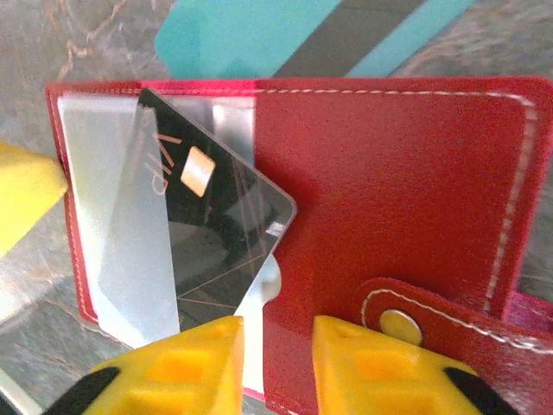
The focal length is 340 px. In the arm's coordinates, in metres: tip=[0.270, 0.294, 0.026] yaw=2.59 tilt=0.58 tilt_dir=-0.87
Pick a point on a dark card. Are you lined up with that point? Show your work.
Dark card: pixel (208, 234)
Spot straight below the gripper: (281, 331)
Offset right in the picture ≈ -0.019 m
Offset up in the picture ≈ 0.027 m
Picture right, in the arm's axes = (cos(yaw), sin(yaw)) = (cos(2.59), sin(2.59)) = (-0.852, 0.524)
Picture up, in the arm's axes = (-sin(yaw), cos(yaw)) = (-0.524, -0.852)
Move = offset right · picture right + offset up · picture up = -0.019 · (-0.852, 0.524) + 0.027 · (-0.524, -0.852) = (0.002, -0.033) m
Target = tip + move = (0.270, 0.294) + (0.002, -0.033) = (0.272, 0.261) m
Distance to move = √(0.002² + (-0.033)²) = 0.033 m
Lined up (within 0.02 m)? 0.033 ≥ 0.02, so no
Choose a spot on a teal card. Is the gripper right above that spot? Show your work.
Teal card: pixel (251, 35)
Spot straight below the gripper: (281, 331)
Offset right in the picture ≈ -0.012 m
Offset up in the picture ≈ 0.077 m
Picture right, in the arm's axes = (cos(yaw), sin(yaw)) = (cos(2.59), sin(2.59)) = (-0.852, 0.524)
Picture up, in the arm's axes = (-sin(yaw), cos(yaw)) = (-0.524, -0.852)
Move = offset right · picture right + offset up · picture up = -0.012 · (-0.852, 0.524) + 0.077 · (-0.524, -0.852) = (-0.030, -0.072) m
Target = tip + move = (0.270, 0.294) + (-0.030, -0.072) = (0.240, 0.222) m
Distance to move = √((-0.030)² + (-0.072)²) = 0.078 m
Lined up (within 0.02 m)? 0.078 ≥ 0.02, so no
